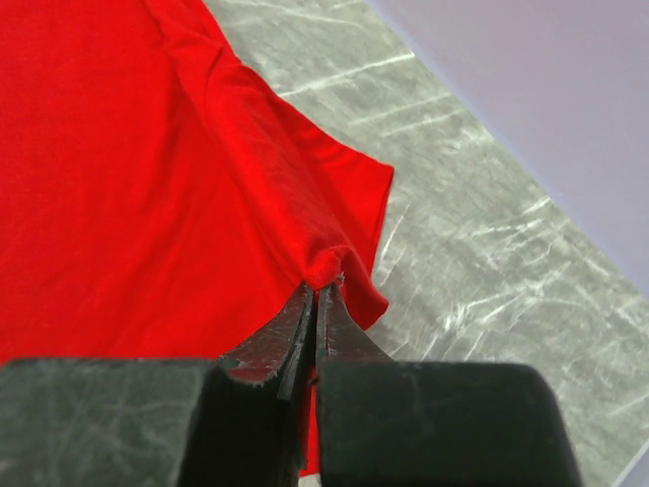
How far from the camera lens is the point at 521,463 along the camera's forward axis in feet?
0.094

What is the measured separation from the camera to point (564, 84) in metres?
0.336

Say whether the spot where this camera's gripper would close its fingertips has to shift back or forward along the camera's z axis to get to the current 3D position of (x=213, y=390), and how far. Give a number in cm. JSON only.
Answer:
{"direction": "back", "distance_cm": 11.3}

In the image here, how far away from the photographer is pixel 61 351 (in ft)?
0.787

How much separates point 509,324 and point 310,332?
227 millimetres

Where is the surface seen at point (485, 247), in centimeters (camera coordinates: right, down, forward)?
(11.3, 0.4, 29.5)

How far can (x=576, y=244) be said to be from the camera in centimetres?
30.4

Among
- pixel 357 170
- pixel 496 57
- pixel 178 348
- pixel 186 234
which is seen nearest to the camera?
pixel 178 348

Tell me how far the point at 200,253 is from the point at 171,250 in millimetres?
19

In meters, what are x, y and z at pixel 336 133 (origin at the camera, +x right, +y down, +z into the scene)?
(0.003, -0.083, 0.305)

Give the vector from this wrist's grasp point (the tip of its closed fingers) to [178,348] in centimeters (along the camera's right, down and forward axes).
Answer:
(-9.0, 4.8, 9.7)

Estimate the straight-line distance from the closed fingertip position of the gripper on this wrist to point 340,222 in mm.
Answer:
138

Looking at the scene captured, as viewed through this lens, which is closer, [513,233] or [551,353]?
[551,353]

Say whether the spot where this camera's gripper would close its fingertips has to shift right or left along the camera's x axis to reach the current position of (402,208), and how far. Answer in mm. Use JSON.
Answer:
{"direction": "right", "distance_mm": 57}

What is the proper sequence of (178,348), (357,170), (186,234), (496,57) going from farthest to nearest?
(496,57) → (357,170) → (186,234) → (178,348)

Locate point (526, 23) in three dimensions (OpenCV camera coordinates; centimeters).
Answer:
(17.0, -19.0, 34.5)

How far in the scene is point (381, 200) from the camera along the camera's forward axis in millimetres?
293

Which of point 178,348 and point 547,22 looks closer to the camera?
point 178,348

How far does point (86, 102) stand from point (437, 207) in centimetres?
26.7

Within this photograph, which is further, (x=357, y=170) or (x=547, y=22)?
(x=547, y=22)

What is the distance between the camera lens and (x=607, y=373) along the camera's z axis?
0.919ft

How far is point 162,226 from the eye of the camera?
0.267 metres

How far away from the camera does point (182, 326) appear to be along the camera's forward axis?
9.87 inches

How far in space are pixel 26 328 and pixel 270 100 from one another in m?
0.218

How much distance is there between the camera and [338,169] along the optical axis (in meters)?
0.296

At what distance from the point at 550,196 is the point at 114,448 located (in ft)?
1.126

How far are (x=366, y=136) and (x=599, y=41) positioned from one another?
0.236 metres
